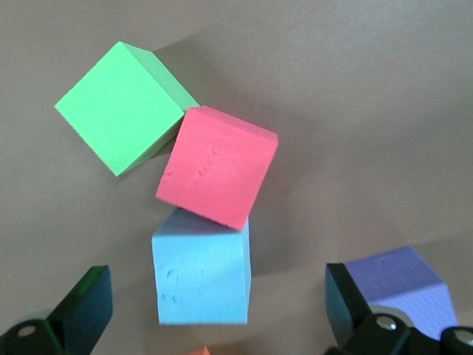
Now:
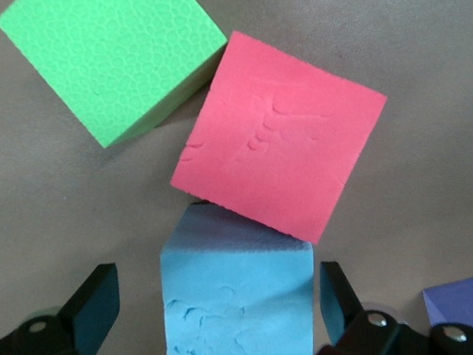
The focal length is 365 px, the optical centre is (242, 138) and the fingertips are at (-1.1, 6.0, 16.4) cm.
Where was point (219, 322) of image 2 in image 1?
[188, 279]
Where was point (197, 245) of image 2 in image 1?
[174, 233]
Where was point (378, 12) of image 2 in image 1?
[294, 79]
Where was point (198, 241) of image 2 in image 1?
[175, 230]
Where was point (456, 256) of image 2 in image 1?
[357, 242]
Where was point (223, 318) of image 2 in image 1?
[190, 276]
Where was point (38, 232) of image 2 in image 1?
[74, 230]
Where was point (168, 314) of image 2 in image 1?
[157, 274]
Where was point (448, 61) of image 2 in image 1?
[342, 109]
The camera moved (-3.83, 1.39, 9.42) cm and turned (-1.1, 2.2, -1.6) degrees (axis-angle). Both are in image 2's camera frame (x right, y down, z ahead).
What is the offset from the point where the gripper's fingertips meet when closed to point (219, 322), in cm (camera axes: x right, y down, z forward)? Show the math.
Match in image 1: (188, 279)
Lens distortion: small
Corrected for the turn = (188, 279) rotated by (1.1, -2.2, 1.6) degrees = (170, 270)
Parallax in y = 270 - 322 = -52 px
Pixels from centre = 270 - 138 = 132 px
Depth = (focal length · move down - pixels from centre · move ahead) / parallax = (365 · 1.39 - 132 · 9.42) / (-52) = (507.35 - 1243.44) / (-52) = -736.09 / (-52) = 14.2 cm
Right of the camera = (x - centre x) · depth / focal length = (219 - 242) · 14.2 / 365 = -0.9 cm
Down from the camera = (y - centre y) · depth / focal length = (322 - 138) · 14.2 / 365 = 7.2 cm
From the fingertips = (right, down, depth) - fingertips = (-0.9, 7.2, 14.2) - (-1.1, 6.0, 16.4) = (0.2, 1.2, -2.2) cm
Is that point where the fingertips would close? yes
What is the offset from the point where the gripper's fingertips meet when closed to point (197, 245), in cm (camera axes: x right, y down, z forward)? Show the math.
Match in image 1: (174, 233)
Lens distortion: small
Corrected for the turn = (174, 233) rotated by (1.1, -2.2, 1.6) degrees = (157, 224)
Parallax in x = 157 - 197 = -40 px
Pixels from centre = 157 - 242 = -85 px
Depth = (focal length · move right - pixels from centre · move ahead) / parallax = (365 · (-3.83) - (-85) · 9.42) / (-40) = (-1397.95 - (-800.7)) / (-40) = -597.25 / (-40) = 14.9 cm
Right of the camera = (x - centre x) · depth / focal length = (197 - 242) · 14.9 / 365 = -1.8 cm
Down from the camera = (y - centre y) · depth / focal length = (245 - 138) · 14.9 / 365 = 4.4 cm
From the fingertips = (right, down, depth) - fingertips = (-1.8, 4.4, 14.9) - (-1.1, 6.0, 16.4) = (-0.7, -1.6, -1.5) cm
Is that point where the fingertips would close? maybe
